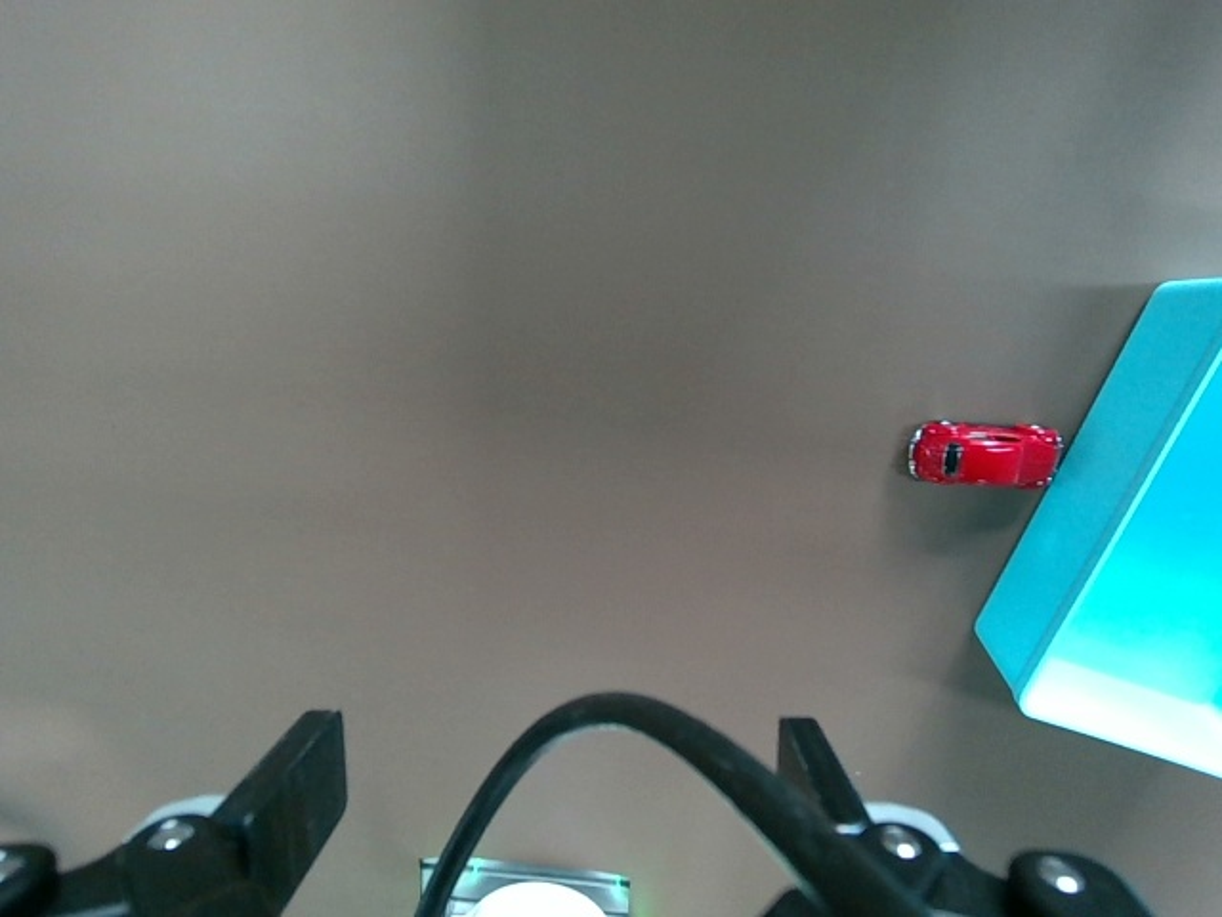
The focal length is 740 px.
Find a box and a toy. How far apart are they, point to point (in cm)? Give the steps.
Box: pixel (1127, 572), depth ≈ 57.9 cm
Toy: pixel (986, 455), depth ≈ 52.6 cm
Offset across the image ≈ 16.8 cm
Depth offset = 57.9 − 52.6 = 5.3 cm
Straight-line distance = √(offset across the image² + depth offset²) = √(16.8² + 5.3²) = 17.6 cm
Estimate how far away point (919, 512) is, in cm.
57.5
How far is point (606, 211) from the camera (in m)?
0.51
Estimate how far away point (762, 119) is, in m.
0.49
